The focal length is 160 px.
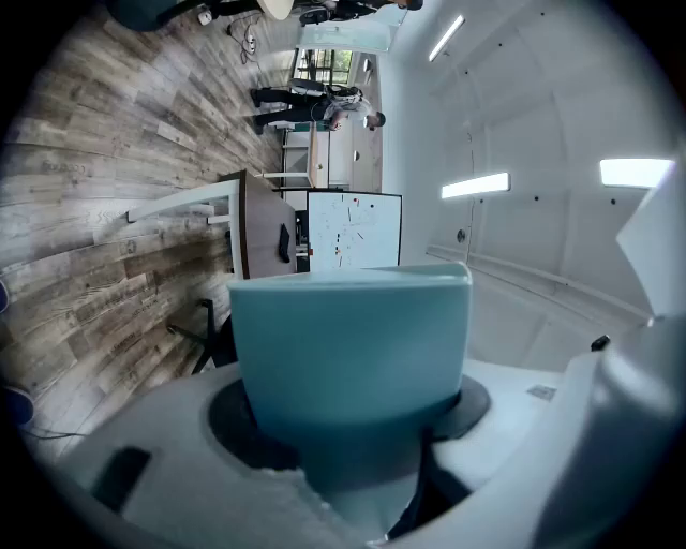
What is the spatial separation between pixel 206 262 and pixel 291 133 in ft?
11.275

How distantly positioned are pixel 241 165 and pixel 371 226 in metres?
1.685

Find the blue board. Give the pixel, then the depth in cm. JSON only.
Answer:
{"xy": [354, 343], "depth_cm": 5.4}

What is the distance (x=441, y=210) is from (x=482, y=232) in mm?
1329

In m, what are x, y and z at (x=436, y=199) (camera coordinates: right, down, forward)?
(2.167, -1.717, 3.380)

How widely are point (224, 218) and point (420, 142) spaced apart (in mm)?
4106

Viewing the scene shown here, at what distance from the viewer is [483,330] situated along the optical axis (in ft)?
7.203

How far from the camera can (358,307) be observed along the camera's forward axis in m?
0.054

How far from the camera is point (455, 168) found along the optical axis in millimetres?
2809

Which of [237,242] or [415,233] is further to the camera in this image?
[415,233]

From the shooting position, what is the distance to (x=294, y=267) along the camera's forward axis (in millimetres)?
1250

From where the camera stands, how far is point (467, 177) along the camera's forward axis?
8.225 ft

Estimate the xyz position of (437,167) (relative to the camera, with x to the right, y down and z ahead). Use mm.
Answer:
(2172, -2462, 3134)

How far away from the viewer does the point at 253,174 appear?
1.834 meters

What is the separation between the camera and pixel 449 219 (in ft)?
10.335

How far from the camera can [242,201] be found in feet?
1.518

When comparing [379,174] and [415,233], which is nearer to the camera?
[379,174]

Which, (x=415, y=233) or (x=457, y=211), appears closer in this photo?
(x=457, y=211)
